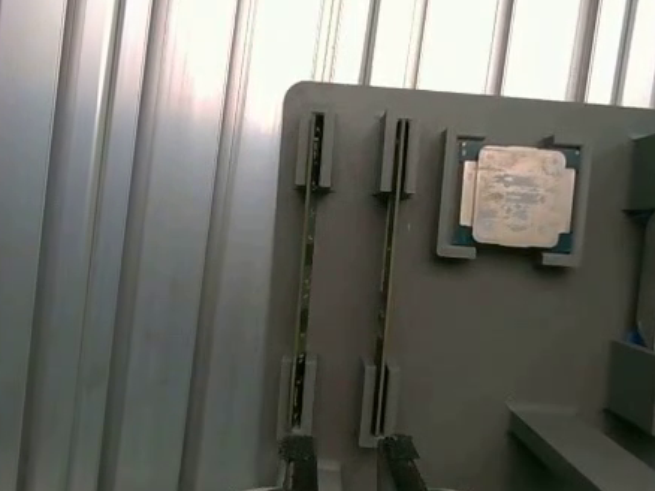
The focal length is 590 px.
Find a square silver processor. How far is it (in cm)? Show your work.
Pixel: (524, 186)
Edges: (513, 246), (521, 147)
Span in pixels = √((521 − 513)² + (246 − 147)²) = 99 px
True span ≈ 4.3 cm
Depth = focal length × true span ÷ span in pixels = 590 × 4.3 ÷ 99 = 25.6 cm
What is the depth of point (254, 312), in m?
0.28
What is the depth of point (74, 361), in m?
0.28
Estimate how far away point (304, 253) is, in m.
0.26
